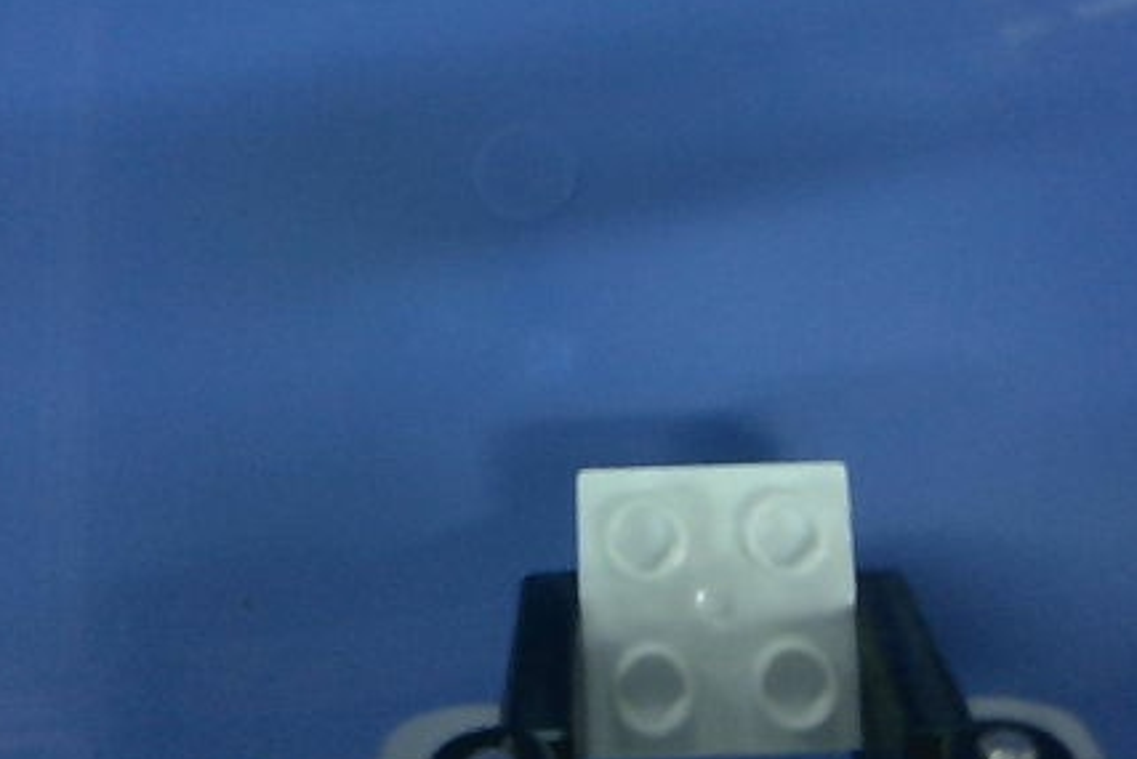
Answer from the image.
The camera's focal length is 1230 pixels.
Query: To grasp the white block, what opening width is needed?
Result: 3.1 cm
Query: distance from camera to the white block?
Result: 14.0 cm
